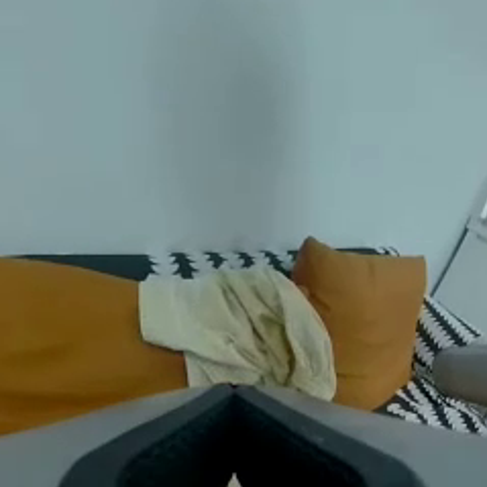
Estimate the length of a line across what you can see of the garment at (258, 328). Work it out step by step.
Actual size ≈ 19.7 cm
Edge pixels: (140, 316), (328, 335)
Apparent size = sqrt((328 - 140)^2 + (335 - 316)^2) = 189 px
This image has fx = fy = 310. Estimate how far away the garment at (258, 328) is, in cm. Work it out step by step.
Depth = focal length * actual size / apparent size = 310 * 19.7 / 189 = 32.3 cm
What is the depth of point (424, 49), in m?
0.59
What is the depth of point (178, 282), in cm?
35.6
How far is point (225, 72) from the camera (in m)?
0.41
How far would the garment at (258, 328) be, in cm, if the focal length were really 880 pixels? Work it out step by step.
Depth = focal length * actual size / apparent size = 880 * 19.7 / 189 = 91.7 cm
